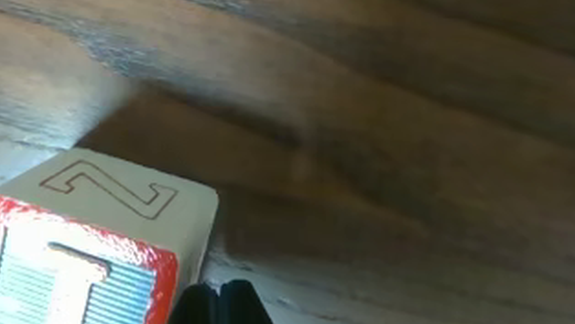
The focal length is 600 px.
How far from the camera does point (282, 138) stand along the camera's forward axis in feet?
0.35

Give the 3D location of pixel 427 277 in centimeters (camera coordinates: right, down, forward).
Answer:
(2.4, 2.0, 11.0)

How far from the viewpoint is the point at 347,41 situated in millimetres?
101

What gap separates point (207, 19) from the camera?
10.1 centimetres

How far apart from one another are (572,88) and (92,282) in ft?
0.26

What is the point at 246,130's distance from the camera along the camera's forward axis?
0.11m

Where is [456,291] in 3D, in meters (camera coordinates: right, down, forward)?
(0.029, 0.022, 0.110)

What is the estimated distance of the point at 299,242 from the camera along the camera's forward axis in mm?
110

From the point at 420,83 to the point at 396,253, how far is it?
0.099 feet

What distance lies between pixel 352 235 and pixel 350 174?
0.036ft

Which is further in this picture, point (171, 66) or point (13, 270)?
point (171, 66)

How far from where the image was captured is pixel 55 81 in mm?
105

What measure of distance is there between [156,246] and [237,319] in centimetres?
1.4

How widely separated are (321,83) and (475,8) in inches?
1.08

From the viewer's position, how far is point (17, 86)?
0.11 m

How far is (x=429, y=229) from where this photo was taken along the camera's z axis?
10.8 cm

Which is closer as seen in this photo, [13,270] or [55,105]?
[13,270]

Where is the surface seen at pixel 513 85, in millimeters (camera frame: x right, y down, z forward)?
(36, -13, 101)

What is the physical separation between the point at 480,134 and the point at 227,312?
0.05 metres

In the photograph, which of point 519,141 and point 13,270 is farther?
point 519,141

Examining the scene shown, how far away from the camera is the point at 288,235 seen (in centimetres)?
11.0
